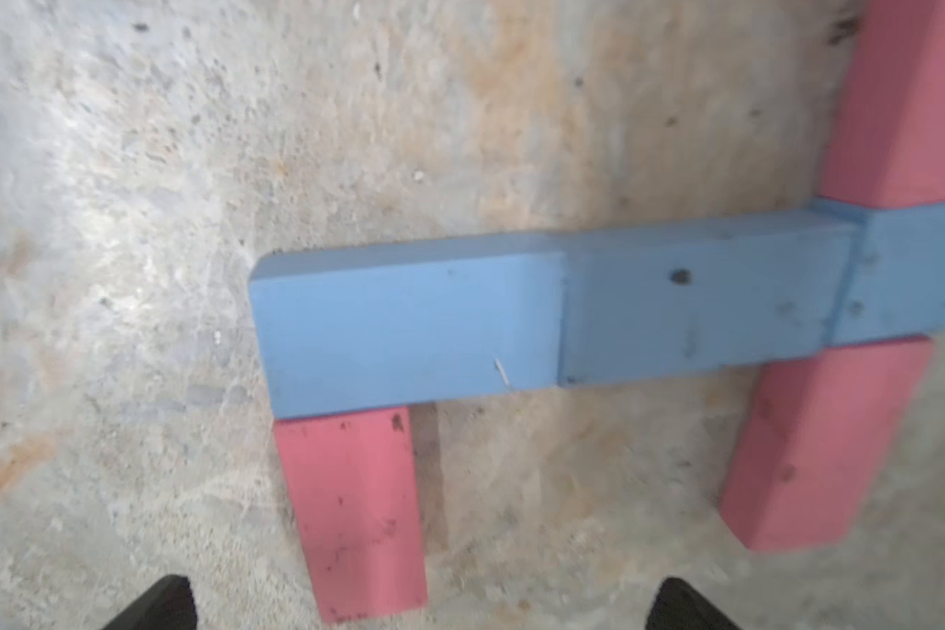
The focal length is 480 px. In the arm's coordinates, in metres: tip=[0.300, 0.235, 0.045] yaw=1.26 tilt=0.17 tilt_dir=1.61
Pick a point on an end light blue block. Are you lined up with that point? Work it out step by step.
End light blue block: at (395, 324)
Where the gripper would land: (405, 515)
Offset right in the picture ~ -0.001 m
Offset up in the picture ~ 0.047 m
Picture right, in the arm's axes = (cos(yaw), sin(yaw)) = (cos(1.26), sin(1.26)) = (0.306, 0.952)
Picture up, in the arm's axes = (-sin(yaw), cos(yaw)) = (-0.952, 0.306)
Move = offset right * picture right + offset up * picture up = -0.001 * (0.306, 0.952) + 0.047 * (-0.952, 0.306) = (-0.045, 0.013) m
New position = tip + move = (0.300, 0.235) + (-0.045, 0.013) = (0.255, 0.248) m
Length of the move = sqrt((-0.045)**2 + 0.013**2) = 0.047 m
Lined up (within 0.02 m)? 0.047 >= 0.02, so no
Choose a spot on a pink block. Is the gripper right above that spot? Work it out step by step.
Pink block: at (348, 453)
Where the gripper would land: (405, 515)
Offset right in the picture ~ -0.012 m
Offset up in the picture ~ 0.018 m
Picture right, in the arm's axes = (cos(yaw), sin(yaw)) = (cos(1.26), sin(1.26)) = (0.306, 0.952)
Picture up, in the arm's axes = (-sin(yaw), cos(yaw)) = (-0.952, 0.306)
Move = offset right * picture right + offset up * picture up = -0.012 * (0.306, 0.952) + 0.018 * (-0.952, 0.306) = (-0.021, -0.006) m
New position = tip + move = (0.300, 0.235) + (-0.021, -0.006) = (0.279, 0.229) m
Length of the move = sqrt((-0.021)**2 + (-0.006)**2) = 0.022 m
Lined up (within 0.02 m)? 0.022 >= 0.02, so no
